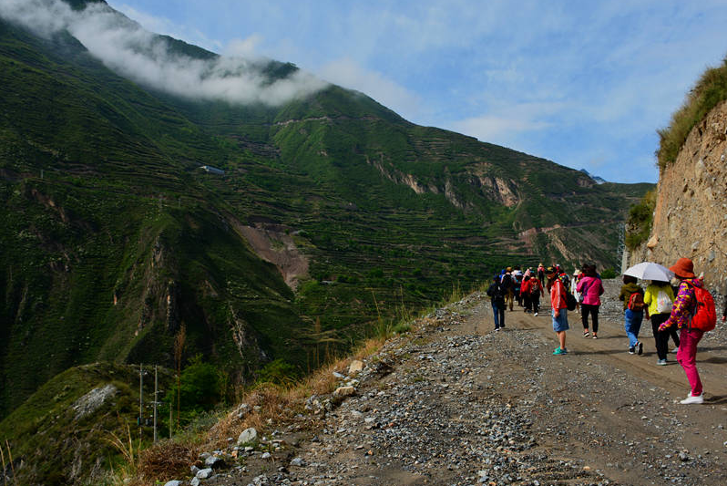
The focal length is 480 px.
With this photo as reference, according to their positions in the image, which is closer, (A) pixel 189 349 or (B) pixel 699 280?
(B) pixel 699 280

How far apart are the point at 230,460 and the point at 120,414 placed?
2641cm

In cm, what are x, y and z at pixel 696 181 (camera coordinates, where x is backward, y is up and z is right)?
(-1945, 258, 1413)

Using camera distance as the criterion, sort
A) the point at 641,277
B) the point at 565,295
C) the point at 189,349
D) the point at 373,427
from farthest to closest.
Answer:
1. the point at 189,349
2. the point at 565,295
3. the point at 641,277
4. the point at 373,427

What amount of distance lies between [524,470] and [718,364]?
20.5 feet

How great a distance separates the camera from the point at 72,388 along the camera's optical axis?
121ft

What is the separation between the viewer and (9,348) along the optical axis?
70.7 meters

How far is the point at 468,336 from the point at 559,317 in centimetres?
285

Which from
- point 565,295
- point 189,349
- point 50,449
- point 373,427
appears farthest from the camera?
point 189,349

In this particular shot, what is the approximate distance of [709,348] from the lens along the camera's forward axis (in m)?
10.3

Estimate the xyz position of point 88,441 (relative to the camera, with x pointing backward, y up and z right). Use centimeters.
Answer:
(-2828, -1159, -1591)

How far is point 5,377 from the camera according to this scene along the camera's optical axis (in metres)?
66.1

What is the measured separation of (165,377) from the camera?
138 ft

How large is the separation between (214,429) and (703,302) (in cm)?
814

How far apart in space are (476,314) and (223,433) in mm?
13223

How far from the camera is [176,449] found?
6553 millimetres

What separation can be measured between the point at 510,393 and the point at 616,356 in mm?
3944

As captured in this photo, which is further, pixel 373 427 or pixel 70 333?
pixel 70 333

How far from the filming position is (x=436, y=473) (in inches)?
213

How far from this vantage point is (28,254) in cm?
8102

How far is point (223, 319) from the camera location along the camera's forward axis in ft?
263

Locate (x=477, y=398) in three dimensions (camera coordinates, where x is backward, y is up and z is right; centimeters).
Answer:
(-782, -262, 193)
